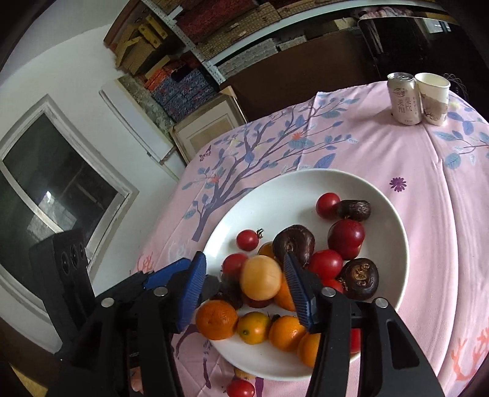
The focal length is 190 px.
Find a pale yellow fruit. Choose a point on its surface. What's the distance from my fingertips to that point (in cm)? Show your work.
Where the fingertips would meet: at (247, 260), depth ≈ 12.9 cm
Pale yellow fruit: at (260, 282), depth ≈ 15.2 cm
Ahead = object depth - fingertip depth = 15.2 - 12.9 = 2.3 cm
Right of the fingertips ≈ 1.1 cm
Down from the fingertips ≈ 2.6 cm
Distance = √(ahead² + right² + down²) = √(2.3² + 1.1² + 2.6²) = 3.6 cm
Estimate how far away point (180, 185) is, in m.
0.565
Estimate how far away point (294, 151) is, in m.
0.362
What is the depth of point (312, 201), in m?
0.246
